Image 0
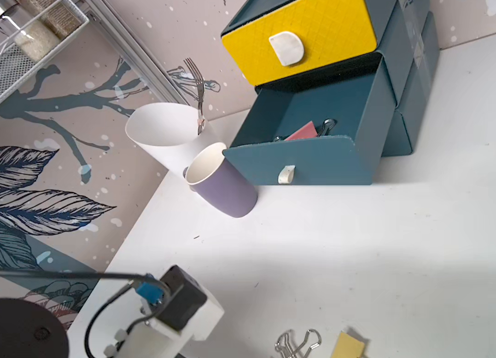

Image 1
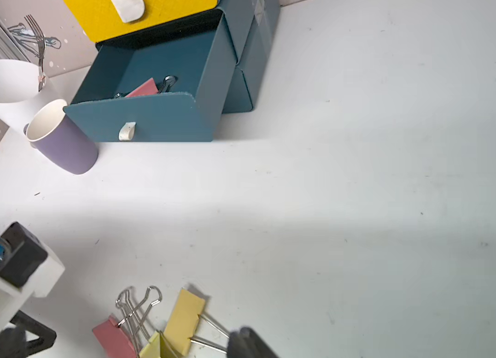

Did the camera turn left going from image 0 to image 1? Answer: no
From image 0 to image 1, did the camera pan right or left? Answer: right
